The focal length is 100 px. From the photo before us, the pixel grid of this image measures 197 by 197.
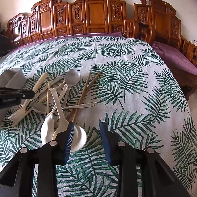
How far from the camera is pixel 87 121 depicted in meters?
0.18

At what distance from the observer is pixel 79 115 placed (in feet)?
0.63

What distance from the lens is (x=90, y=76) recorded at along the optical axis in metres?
0.27

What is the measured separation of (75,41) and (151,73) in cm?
44.4

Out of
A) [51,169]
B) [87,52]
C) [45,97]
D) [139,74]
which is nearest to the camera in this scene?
[51,169]

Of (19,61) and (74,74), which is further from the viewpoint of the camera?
(19,61)

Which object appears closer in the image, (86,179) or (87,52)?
(86,179)

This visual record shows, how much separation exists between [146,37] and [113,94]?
0.73m

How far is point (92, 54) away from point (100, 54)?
2.8cm

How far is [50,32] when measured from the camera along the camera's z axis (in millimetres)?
1020

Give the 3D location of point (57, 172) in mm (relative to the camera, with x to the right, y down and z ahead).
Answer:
(-63, 122, 118)

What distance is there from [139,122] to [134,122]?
0.01 metres

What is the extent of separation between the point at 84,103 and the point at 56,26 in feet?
4.39

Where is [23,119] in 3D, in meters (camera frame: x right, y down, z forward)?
(-0.174, 0.050, 0.178)

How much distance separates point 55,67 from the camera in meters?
0.30

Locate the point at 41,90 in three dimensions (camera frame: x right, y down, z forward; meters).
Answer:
(-0.157, -0.023, 0.238)

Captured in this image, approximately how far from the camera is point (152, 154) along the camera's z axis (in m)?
0.07

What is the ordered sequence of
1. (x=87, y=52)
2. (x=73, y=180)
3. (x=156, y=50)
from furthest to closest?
(x=156, y=50)
(x=87, y=52)
(x=73, y=180)

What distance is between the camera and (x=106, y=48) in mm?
398

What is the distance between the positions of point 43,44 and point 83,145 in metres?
0.70

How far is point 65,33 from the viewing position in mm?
1044

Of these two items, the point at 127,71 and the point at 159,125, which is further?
the point at 127,71

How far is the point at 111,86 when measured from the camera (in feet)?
0.80
